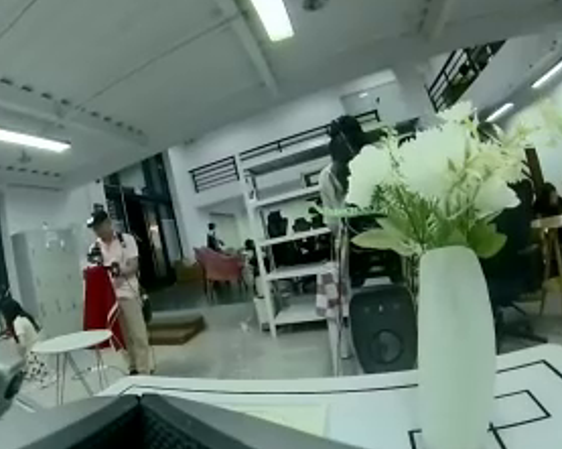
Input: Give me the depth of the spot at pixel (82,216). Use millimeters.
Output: 4176 mm
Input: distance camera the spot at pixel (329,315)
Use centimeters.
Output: 196.8 cm
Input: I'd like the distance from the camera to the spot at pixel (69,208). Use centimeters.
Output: 404.5 cm
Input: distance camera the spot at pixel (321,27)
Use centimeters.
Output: 295.6 cm
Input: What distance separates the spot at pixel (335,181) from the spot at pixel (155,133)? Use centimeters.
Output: 315.6 cm
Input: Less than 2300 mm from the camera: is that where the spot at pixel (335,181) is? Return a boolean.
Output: true
